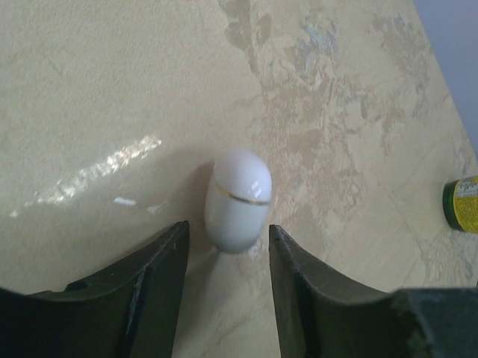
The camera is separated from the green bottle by 32 centimeters.
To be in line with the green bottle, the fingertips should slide 25 centimeters right.
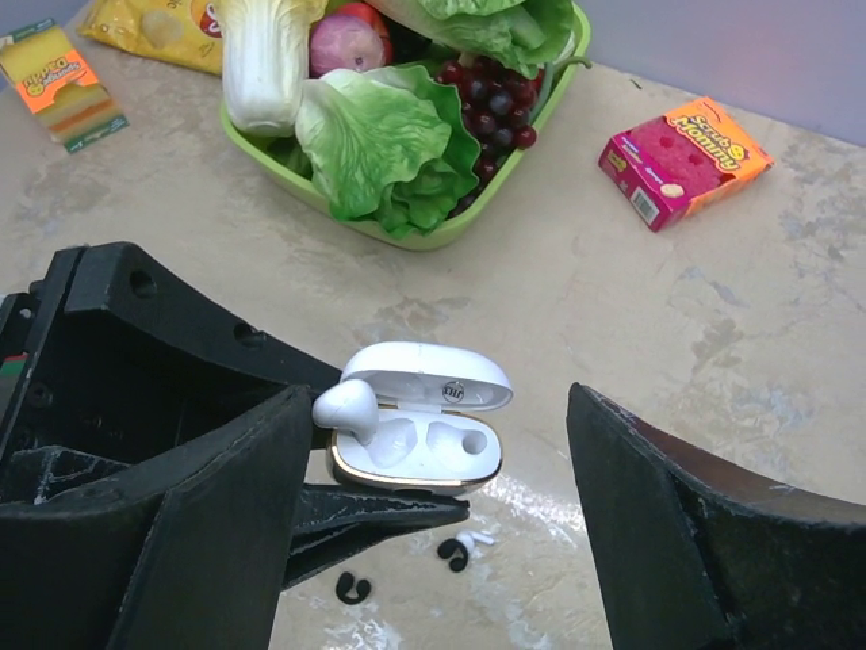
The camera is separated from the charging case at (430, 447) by 16 centimeters.
